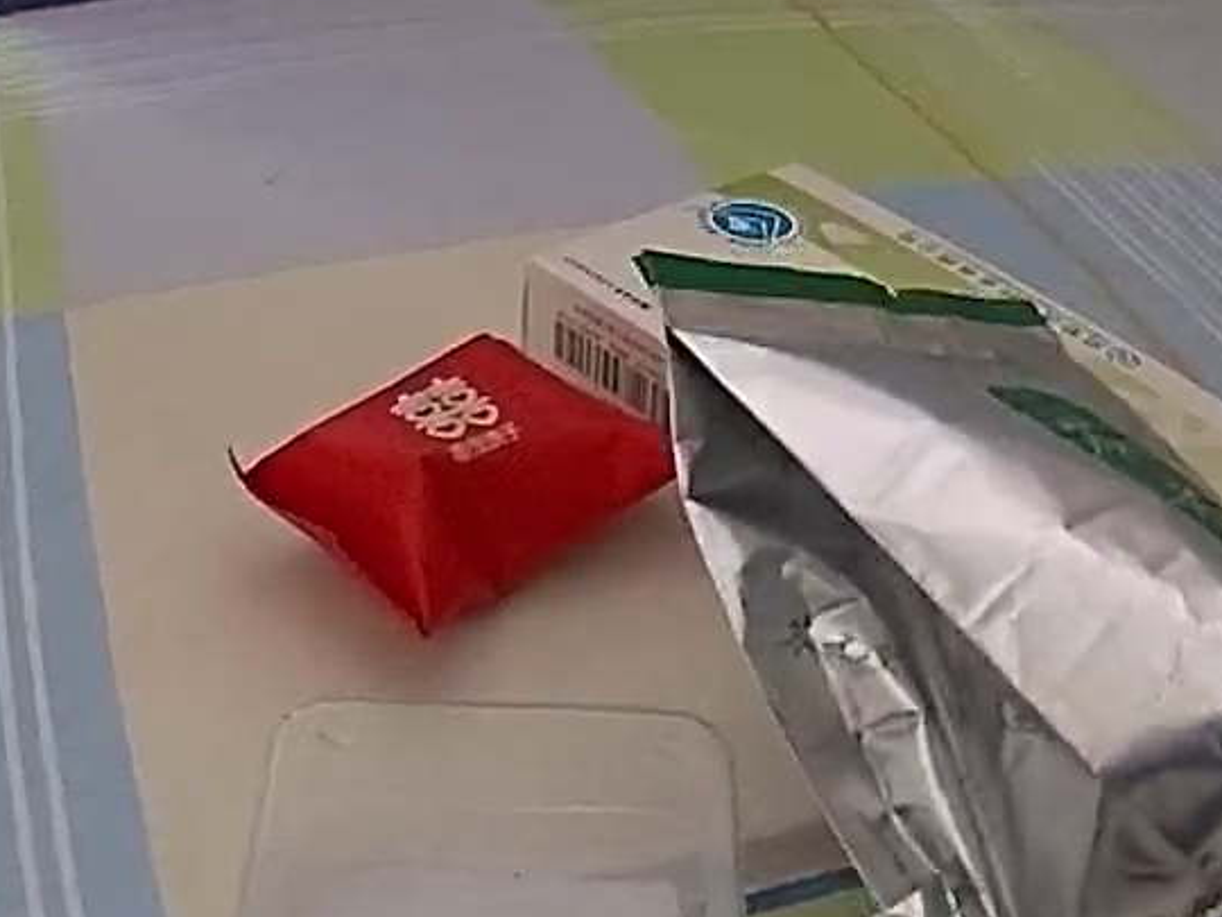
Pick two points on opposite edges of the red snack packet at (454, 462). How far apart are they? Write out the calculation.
Real size ≈ 3.7 cm
Edge pixels: (405, 375), (521, 580)
Size in the image = √((521 - 405)² + (580 - 375)²) = 236 px
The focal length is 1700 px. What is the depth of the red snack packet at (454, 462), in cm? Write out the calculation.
Depth = focal length × real size / size in the image = 1700 × 3.7 / 236 = 26.7 cm
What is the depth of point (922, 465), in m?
0.179
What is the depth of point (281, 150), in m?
0.368
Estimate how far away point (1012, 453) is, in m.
0.177
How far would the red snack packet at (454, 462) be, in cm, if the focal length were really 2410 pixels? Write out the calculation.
Depth = focal length × real size / size in the image = 2410 × 3.7 / 236 = 37.8 cm
